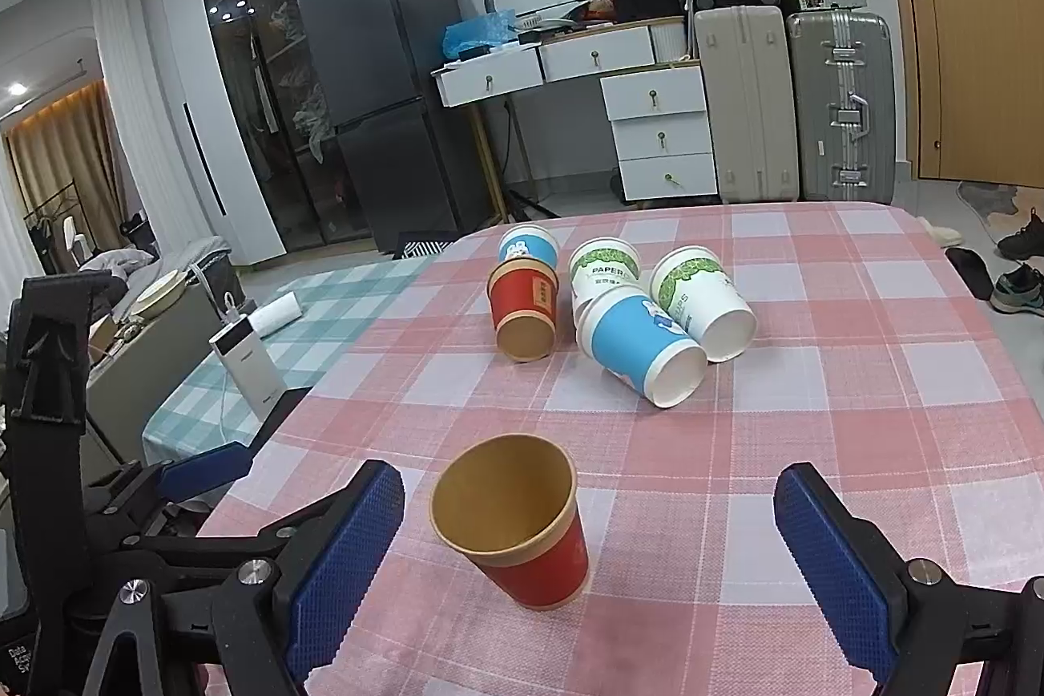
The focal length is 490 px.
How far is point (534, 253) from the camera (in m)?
0.534
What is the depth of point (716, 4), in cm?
145.0
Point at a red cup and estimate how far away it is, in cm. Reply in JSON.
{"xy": [519, 288], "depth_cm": 46.2}
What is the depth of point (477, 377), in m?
0.460
